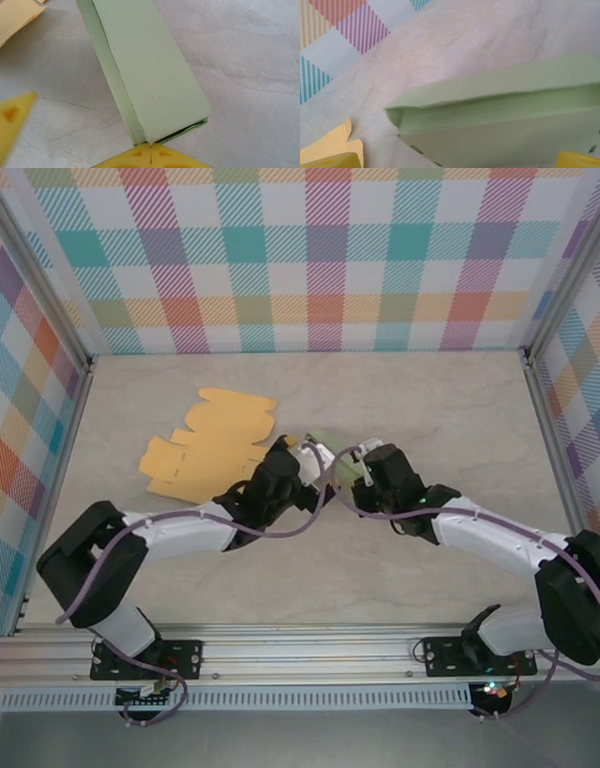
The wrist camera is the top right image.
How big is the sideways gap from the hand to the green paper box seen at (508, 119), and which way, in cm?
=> 3.4 centimeters right.
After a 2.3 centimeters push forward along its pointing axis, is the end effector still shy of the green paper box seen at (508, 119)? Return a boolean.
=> True
